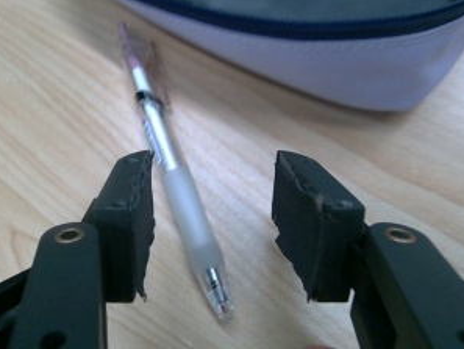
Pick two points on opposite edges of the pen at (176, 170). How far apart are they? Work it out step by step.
Actual size ≈ 1.1 cm
Opposite edges: (162, 176), (187, 167)
Size in the image = √((187 − 162)² + (176 − 167)²) = 27 px
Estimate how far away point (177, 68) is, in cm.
16.6
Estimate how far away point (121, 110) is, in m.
0.158
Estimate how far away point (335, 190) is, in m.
0.078
